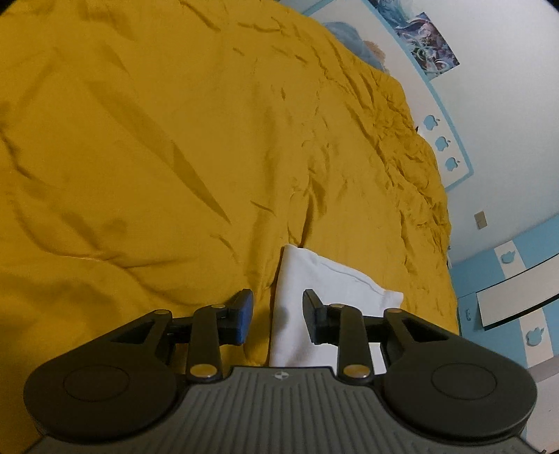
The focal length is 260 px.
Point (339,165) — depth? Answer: 396 millimetres
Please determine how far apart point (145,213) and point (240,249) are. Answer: 68 millimetres
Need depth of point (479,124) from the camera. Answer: 1273 millimetres
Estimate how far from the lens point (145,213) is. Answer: 123 millimetres
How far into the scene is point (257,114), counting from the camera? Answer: 254 millimetres
